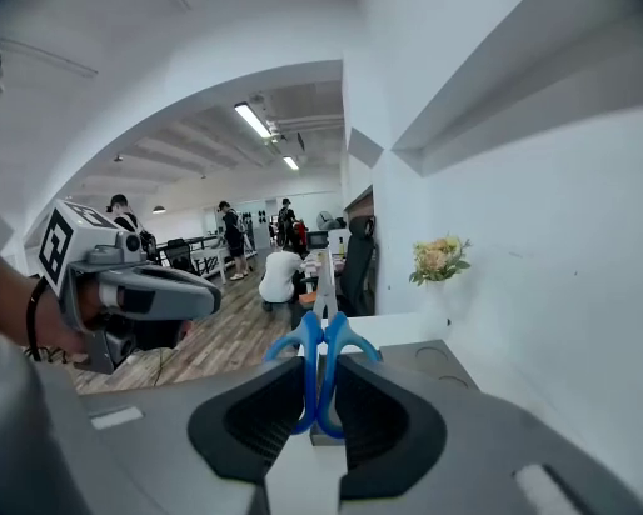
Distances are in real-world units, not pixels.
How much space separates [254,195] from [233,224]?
3.855 feet

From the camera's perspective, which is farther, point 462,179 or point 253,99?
point 253,99

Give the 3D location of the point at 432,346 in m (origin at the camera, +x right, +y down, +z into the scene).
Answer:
(0.292, 0.234, 0.421)

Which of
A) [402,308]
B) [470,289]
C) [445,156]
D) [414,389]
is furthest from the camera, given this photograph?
[402,308]

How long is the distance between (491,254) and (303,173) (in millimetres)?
4713

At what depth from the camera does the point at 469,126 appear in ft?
1.50

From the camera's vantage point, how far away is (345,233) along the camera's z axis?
5.978 feet

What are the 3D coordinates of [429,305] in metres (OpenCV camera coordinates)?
(0.324, 0.142, 0.505)

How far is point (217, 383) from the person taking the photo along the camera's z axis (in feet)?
0.20

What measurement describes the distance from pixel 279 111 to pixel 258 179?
2.09 meters

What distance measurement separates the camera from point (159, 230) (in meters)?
4.45

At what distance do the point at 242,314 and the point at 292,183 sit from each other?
3436 mm

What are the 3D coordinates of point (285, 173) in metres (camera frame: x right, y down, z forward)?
(-0.902, -2.140, 4.542)

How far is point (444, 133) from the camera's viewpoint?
0.60 metres

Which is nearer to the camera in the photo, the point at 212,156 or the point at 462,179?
the point at 462,179

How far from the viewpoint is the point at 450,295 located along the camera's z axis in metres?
0.67

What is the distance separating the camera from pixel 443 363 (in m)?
0.36

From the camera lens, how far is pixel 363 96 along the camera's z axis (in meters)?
0.83

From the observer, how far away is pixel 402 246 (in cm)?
95.5

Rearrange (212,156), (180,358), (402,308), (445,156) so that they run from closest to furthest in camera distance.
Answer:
(445,156) → (402,308) → (180,358) → (212,156)

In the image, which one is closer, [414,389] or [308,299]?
[414,389]

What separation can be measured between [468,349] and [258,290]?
3244 millimetres

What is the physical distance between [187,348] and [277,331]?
103.2cm
